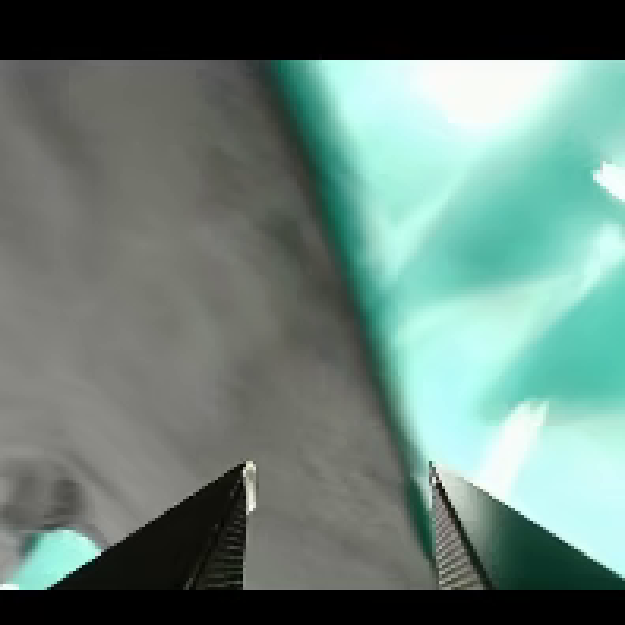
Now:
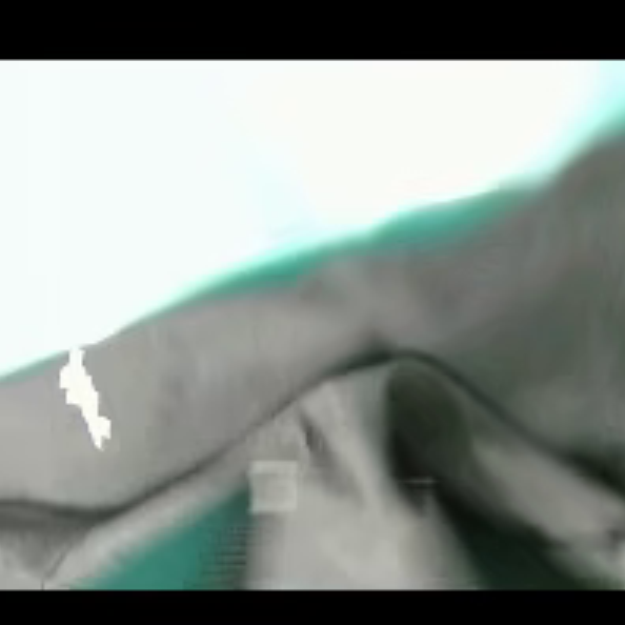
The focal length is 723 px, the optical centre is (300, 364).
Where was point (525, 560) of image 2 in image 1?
on the gripper
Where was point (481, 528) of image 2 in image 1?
on the gripper
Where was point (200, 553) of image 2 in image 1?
on the gripper
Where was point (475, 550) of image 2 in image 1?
on the gripper
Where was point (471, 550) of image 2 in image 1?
on the gripper
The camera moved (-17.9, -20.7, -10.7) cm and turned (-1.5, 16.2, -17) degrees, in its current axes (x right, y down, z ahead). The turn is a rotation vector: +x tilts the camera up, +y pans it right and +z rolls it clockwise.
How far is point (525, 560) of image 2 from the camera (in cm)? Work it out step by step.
Match in image 1: it moves with the camera, so can't triangulate
Estimated depth ≈ 11.5 cm
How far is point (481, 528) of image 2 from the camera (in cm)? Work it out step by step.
Match in image 1: it moves with the camera, so can't triangulate
Estimated depth ≈ 12.7 cm
